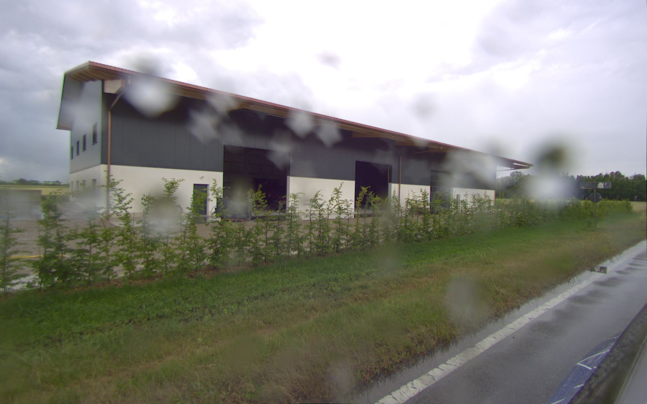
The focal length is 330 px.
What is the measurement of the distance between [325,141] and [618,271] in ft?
82.6

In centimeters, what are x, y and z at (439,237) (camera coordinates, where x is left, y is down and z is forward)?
(-469, 148, 1305)

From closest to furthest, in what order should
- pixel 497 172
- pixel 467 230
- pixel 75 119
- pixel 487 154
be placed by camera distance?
1. pixel 467 230
2. pixel 75 119
3. pixel 487 154
4. pixel 497 172

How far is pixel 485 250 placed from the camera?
1083 cm

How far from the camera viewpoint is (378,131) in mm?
27897

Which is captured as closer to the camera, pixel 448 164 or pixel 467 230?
pixel 467 230

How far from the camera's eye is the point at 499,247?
37.0 feet

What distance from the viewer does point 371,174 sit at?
67.7 meters

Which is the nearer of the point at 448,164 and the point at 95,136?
the point at 95,136

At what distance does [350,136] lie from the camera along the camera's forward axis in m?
32.8

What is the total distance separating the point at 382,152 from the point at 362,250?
2762cm

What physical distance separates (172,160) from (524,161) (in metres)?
48.4

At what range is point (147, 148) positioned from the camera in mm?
21000

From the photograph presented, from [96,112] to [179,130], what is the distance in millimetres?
4807

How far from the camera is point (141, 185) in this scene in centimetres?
2085

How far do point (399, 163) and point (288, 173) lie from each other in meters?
15.2

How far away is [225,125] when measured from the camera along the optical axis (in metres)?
24.3

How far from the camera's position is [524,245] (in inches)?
477

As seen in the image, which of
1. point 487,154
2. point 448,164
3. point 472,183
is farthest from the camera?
point 472,183

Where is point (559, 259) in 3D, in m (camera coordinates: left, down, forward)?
(-5.35, 1.31, 7.44)

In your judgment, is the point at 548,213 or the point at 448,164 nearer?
the point at 548,213

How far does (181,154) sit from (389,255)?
17492 mm

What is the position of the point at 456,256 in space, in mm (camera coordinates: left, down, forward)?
(-4372, 1774, 10662)
